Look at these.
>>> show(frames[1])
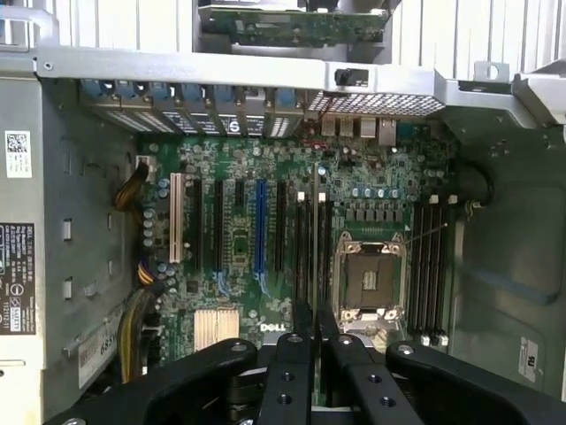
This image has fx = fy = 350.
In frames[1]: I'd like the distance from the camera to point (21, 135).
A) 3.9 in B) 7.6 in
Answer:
B
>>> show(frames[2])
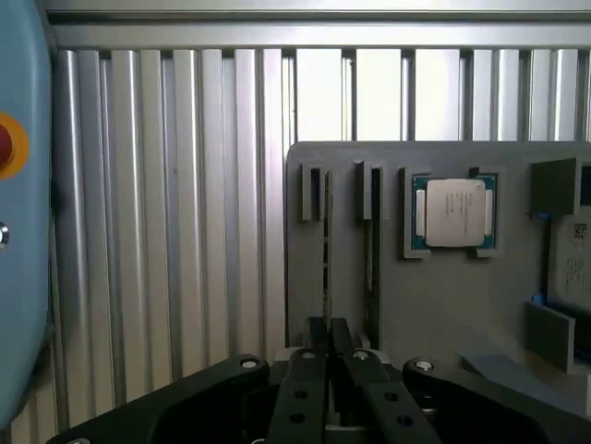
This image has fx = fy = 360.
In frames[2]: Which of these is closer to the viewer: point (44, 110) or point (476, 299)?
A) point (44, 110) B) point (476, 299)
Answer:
A
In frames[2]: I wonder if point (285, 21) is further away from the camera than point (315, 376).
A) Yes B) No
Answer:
A
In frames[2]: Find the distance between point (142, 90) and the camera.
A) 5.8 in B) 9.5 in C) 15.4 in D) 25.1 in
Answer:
B
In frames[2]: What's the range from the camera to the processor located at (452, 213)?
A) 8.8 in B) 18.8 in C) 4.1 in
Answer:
A
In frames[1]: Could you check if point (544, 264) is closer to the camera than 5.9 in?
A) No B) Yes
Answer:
A
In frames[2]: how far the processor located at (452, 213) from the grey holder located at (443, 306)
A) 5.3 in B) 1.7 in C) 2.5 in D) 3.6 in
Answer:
C
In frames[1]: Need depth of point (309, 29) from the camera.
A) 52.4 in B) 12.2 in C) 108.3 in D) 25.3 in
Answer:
B
